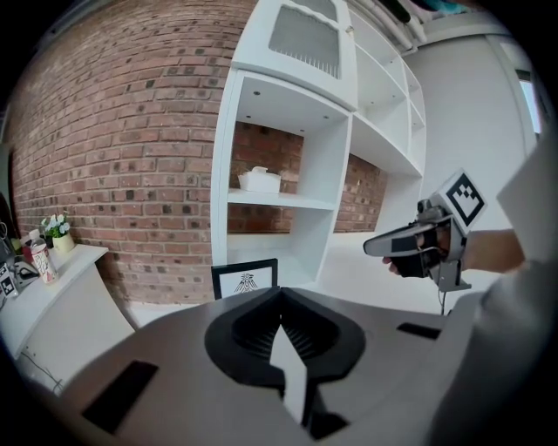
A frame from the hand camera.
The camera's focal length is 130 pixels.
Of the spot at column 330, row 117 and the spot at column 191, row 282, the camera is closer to the spot at column 330, row 117.
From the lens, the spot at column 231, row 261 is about 0.435 meters away.
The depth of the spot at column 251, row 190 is 0.350 meters.
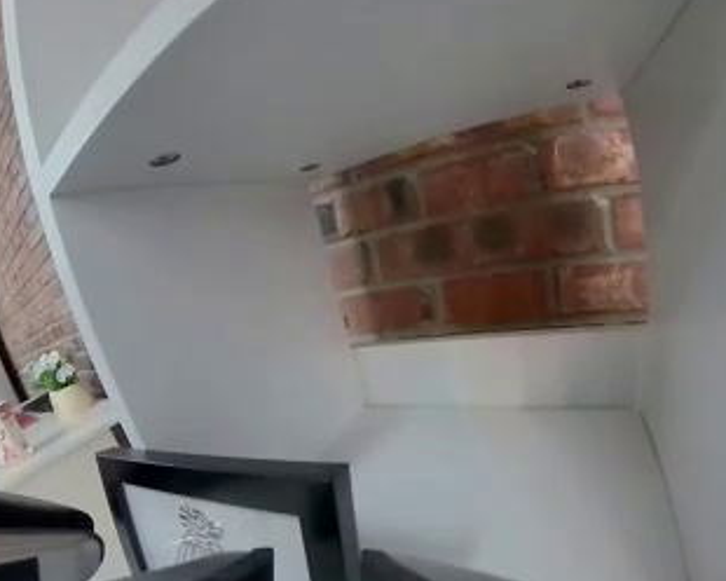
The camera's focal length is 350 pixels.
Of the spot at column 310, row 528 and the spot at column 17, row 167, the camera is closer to the spot at column 310, row 528.
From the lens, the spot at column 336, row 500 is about 0.103 meters away.
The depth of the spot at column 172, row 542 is 0.130 meters.
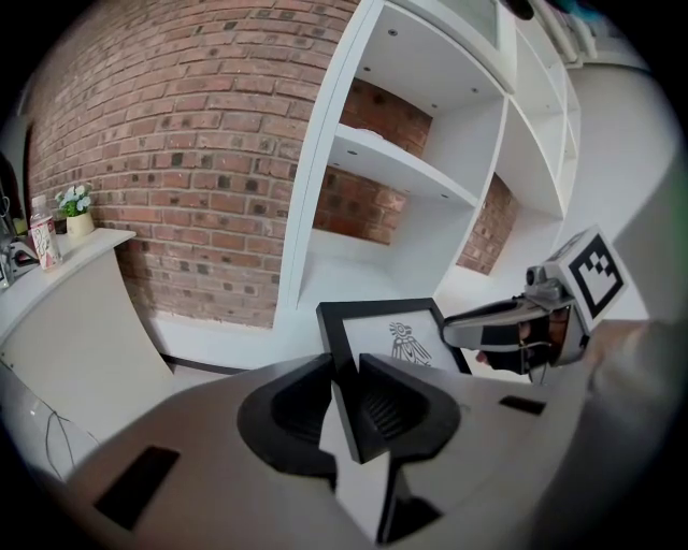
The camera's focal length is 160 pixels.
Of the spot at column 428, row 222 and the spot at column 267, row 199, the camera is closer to the spot at column 428, row 222.
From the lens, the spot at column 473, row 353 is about 0.261 meters away.
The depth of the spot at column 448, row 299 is 0.482 meters.
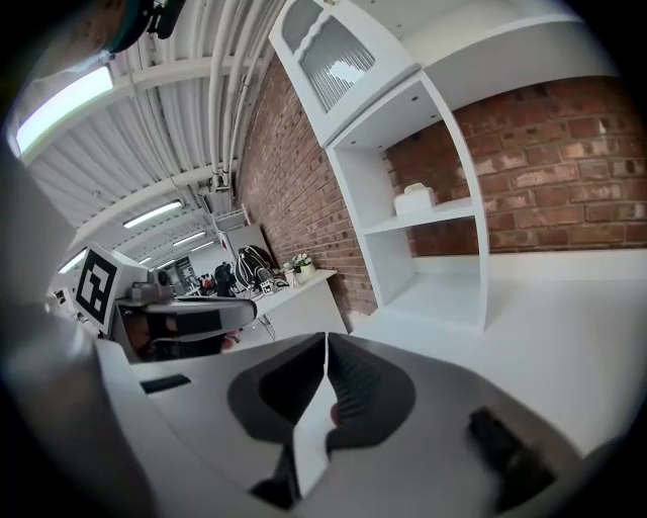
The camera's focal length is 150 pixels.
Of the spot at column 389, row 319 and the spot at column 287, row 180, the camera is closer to the spot at column 389, row 319.
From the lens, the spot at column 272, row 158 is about 1.271 meters away.
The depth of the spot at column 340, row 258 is 1.064 meters.
